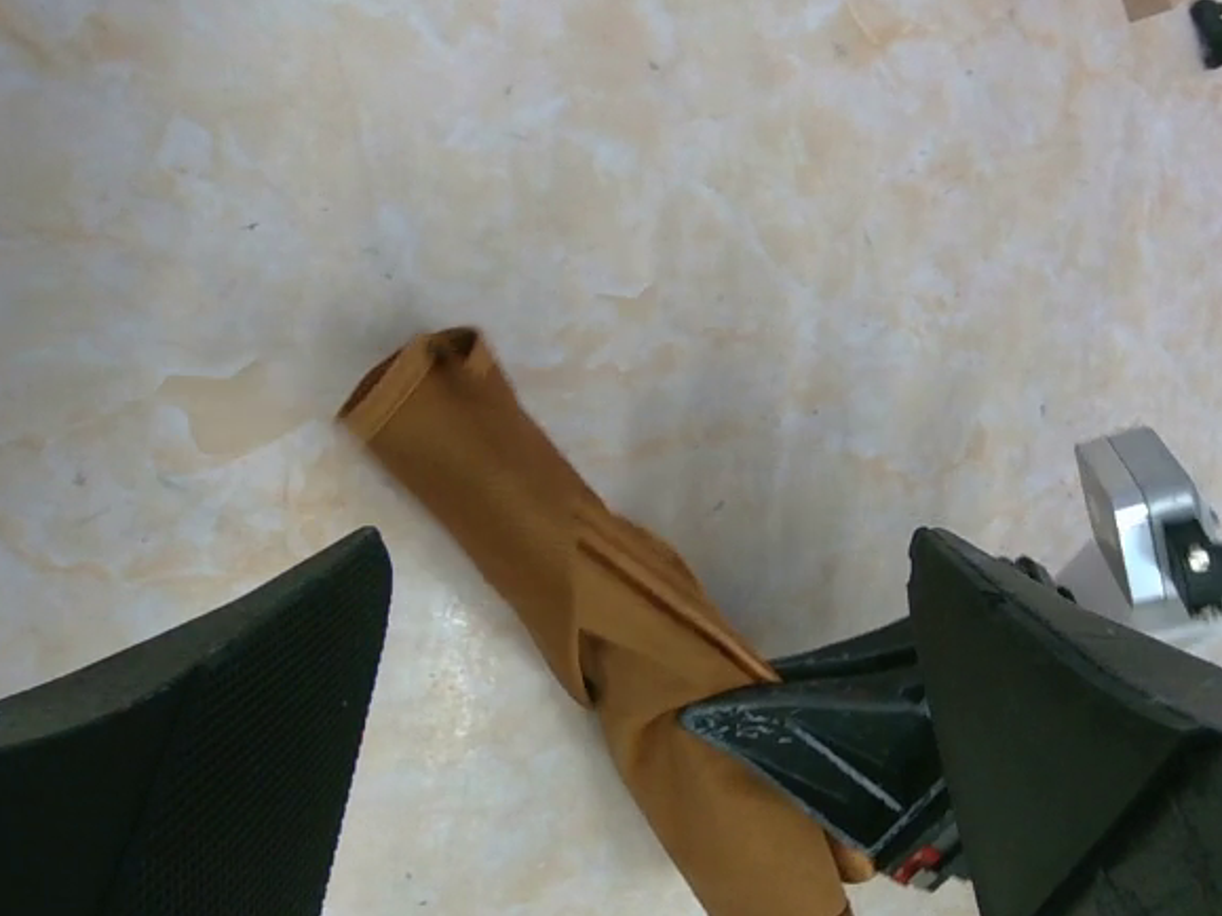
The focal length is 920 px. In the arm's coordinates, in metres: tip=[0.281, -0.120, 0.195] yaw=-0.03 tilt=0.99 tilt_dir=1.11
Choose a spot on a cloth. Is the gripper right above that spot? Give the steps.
Cloth: at (638, 644)
Where the gripper would land: (356, 487)
Error right in the image ≈ 0.076 m
Error up in the image ≈ -0.051 m
Image right, in the arm's axes = (cos(yaw), sin(yaw)) = (cos(-0.03), sin(-0.03)) = (1.000, -0.030)
Image up, in the arm's axes = (-sin(yaw), cos(yaw)) = (0.030, 1.000)
Move = error right * image right + error up * image up = 0.076 * (1.000, -0.030) + (-0.051) * (0.030, 1.000) = (0.074, -0.053) m
Target = tip + move = (0.281, -0.120) + (0.074, -0.053) = (0.355, -0.173) m
Distance to move = sqrt(0.074^2 + (-0.053)^2) = 0.091 m
Lined up (within 0.02 m)? 0.091 >= 0.02, so no
